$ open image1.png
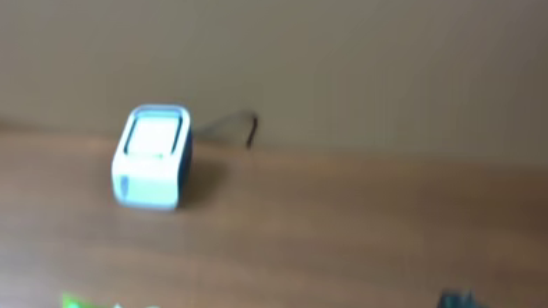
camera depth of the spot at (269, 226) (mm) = 559
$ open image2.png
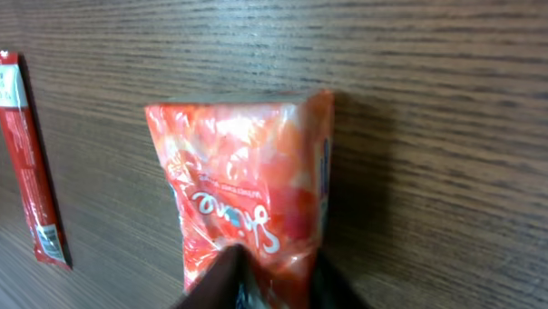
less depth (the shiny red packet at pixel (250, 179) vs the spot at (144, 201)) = shiny red packet at pixel (250, 179)
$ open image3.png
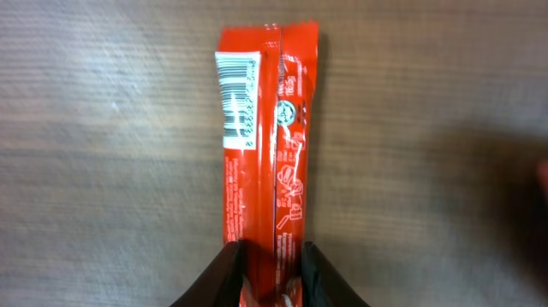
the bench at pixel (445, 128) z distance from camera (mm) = 98
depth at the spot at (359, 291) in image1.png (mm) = 481
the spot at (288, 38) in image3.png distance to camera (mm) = 85
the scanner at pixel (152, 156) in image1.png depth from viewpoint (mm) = 568
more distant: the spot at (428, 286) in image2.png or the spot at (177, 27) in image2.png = spot at (177, 27) in image2.png
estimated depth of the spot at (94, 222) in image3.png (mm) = 109
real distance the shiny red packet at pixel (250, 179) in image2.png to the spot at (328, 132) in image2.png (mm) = 25
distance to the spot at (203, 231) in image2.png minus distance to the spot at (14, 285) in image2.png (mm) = -220
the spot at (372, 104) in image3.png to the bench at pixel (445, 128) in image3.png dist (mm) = 27
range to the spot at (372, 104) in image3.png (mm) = 99
